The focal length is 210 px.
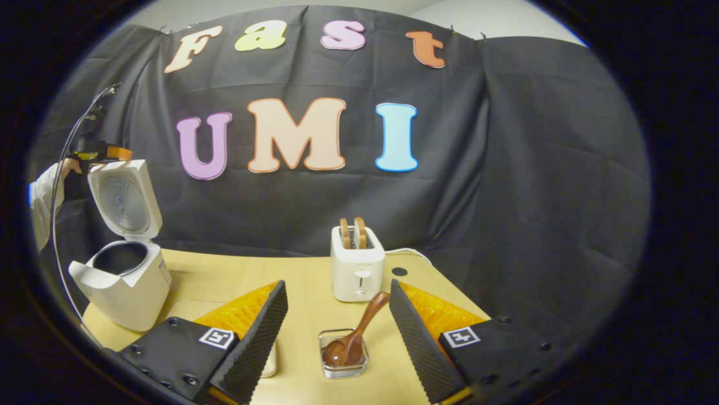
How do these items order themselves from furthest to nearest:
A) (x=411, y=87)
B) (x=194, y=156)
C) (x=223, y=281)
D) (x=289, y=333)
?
(x=411, y=87) > (x=194, y=156) > (x=223, y=281) > (x=289, y=333)

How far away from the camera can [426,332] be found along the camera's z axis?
0.08m

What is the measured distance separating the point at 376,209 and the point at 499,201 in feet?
1.76

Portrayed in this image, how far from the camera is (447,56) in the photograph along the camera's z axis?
0.74m

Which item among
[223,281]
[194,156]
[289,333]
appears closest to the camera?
[289,333]

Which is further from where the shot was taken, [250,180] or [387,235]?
[387,235]

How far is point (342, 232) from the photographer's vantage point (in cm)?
54.5

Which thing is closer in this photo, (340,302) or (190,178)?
(340,302)

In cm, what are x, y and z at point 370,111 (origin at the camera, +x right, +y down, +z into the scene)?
(5.0, -40.6, 75.5)

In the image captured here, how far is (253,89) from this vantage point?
2.038 feet

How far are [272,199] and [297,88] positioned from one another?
1.674ft

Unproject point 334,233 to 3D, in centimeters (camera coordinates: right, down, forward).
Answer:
(-7.2, 10.3, 60.3)

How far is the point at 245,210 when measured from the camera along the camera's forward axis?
2.432 feet

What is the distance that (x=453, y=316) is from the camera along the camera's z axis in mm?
88

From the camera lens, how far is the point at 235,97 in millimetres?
608

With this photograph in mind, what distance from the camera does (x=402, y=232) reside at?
0.84 meters

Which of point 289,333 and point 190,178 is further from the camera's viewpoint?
point 190,178

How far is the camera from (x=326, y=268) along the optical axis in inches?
26.34

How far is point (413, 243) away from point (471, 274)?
0.36 meters

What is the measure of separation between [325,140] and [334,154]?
7.0 centimetres

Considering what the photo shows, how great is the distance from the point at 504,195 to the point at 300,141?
85.6cm

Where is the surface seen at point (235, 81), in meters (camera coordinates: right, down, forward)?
(-0.484, -0.554, 0.584)

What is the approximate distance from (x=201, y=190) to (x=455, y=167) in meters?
1.08
